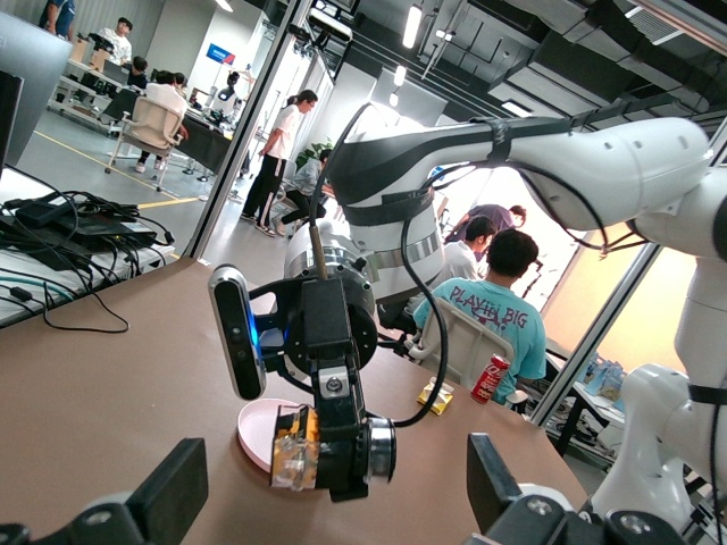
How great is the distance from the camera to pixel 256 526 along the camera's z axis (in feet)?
1.834

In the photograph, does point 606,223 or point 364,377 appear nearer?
point 606,223

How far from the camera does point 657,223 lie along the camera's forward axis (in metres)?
0.513

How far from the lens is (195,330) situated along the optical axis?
950mm

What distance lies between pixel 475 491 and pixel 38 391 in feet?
2.202

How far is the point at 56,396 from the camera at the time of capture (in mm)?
599

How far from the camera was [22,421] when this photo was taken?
0.539 metres

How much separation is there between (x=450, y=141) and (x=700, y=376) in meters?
0.463

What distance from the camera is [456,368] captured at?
6.094 ft

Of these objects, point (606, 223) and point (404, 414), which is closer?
point (606, 223)

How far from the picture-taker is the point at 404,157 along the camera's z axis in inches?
17.24

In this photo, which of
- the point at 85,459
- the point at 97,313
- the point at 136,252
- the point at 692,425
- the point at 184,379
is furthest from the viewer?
the point at 136,252

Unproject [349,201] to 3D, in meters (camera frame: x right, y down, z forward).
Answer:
(-0.019, -0.081, 0.469)

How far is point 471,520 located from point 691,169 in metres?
0.657

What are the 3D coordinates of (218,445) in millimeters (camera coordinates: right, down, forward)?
(-223, 253, 659)

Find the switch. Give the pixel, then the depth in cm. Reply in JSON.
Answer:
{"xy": [295, 449], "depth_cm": 36.8}

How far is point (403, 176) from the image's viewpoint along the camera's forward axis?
448 mm

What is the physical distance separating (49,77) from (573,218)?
112.7 centimetres
